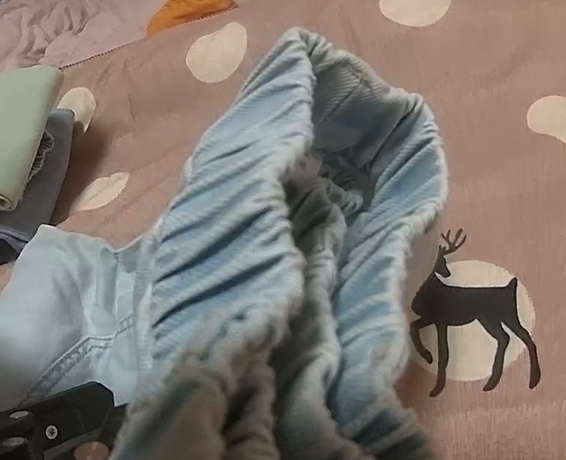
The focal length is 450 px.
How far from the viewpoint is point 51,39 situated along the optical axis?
31.38 inches

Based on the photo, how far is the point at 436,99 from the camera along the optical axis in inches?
12.90

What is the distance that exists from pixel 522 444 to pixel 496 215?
0.13m

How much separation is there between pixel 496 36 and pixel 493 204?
181mm

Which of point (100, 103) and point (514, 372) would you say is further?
point (100, 103)

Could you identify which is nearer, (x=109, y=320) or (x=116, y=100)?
(x=109, y=320)

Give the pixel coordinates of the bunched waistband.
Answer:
(298, 306)

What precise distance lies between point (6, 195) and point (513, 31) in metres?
0.43

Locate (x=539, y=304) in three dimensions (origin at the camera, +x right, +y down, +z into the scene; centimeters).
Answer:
(12.2, 3.3, 18.5)

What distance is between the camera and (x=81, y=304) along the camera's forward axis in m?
0.19

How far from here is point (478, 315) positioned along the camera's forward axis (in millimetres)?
191

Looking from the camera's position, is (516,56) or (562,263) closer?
(562,263)

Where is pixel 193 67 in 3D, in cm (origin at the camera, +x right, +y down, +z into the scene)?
(-8.5, -16.0, 41.5)

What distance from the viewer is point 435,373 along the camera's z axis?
0.18 meters

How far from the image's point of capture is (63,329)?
0.592 ft

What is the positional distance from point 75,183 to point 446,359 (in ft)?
1.21

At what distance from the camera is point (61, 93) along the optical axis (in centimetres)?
46.7

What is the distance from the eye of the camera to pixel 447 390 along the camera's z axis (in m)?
0.17
